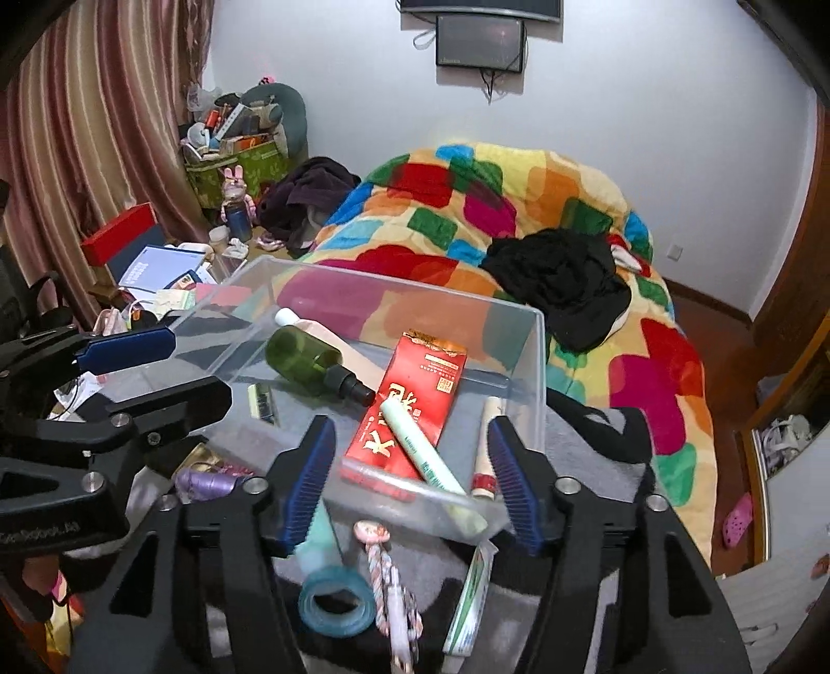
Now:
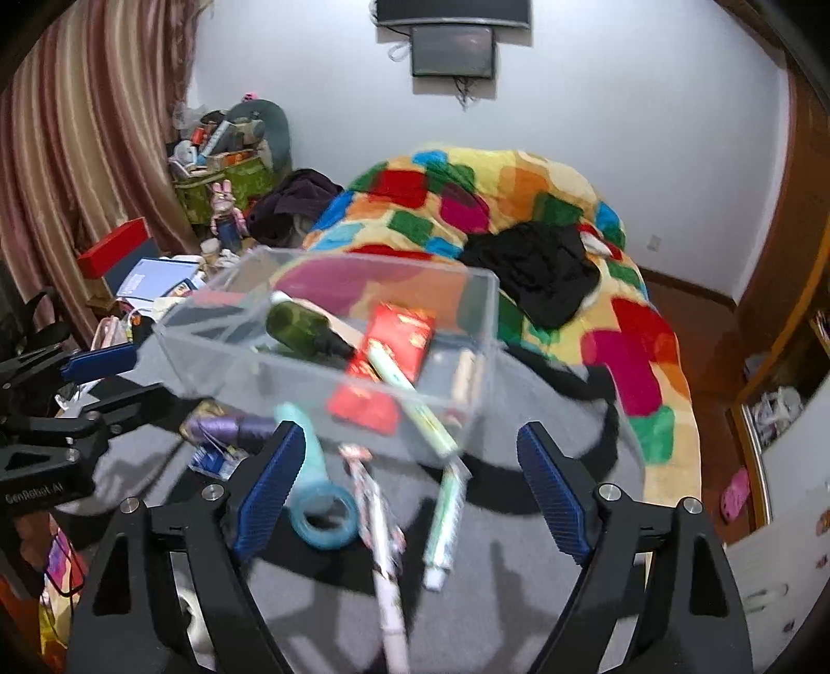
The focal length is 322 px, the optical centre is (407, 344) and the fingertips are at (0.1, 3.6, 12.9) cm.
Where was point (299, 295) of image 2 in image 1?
[308, 314]
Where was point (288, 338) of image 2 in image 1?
[291, 373]
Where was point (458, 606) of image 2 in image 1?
out of view
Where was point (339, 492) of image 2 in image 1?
[353, 580]
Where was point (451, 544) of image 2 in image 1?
[473, 633]
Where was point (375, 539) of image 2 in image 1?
[393, 629]
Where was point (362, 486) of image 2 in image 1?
[380, 573]
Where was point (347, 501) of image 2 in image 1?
[363, 594]
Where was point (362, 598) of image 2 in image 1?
out of view
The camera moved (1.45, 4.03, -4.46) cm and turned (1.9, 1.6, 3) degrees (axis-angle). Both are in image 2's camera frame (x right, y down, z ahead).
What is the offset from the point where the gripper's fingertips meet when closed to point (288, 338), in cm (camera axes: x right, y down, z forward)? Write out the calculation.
In image 1: (291, 373)
Lens distortion: small
With the camera's turn undone = (291, 373) rotated by (-1.9, -1.6, -3) degrees = (282, 391)
Parallax in y = 391 - 338 = 53 px
Pixels from centre = 391 - 344 = 47 px
Depth = (focal length * move down - pixels from centre * move ahead) / parallax = (322 * 4.03 - 47 * (-4.46)) / 53 = (1297.66 - (-209.62)) / 53 = 1507.28 / 53 = 28.4 cm
Right of the camera: about -11.1 cm
Down from the camera: about -0.5 cm
From the fingertips = (right, down, depth) - fingertips = (-11.1, -0.5, 28.4) - (0.1, 3.6, 12.9) = (-11.2, -4.1, 15.5) cm
Between the fingers? no
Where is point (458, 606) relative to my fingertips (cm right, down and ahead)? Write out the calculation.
In image 1: out of view, so can't triangulate
Depth by eye: about 13.3 cm
Right of the camera: about 2.9 cm
Down from the camera: about 14.6 cm
From the fingertips = (right, down, depth) - fingertips = (2.9, 14.6, 13.3) - (0.1, 3.6, 12.9) = (2.8, 11.0, 0.4) cm
Between the fingers? no
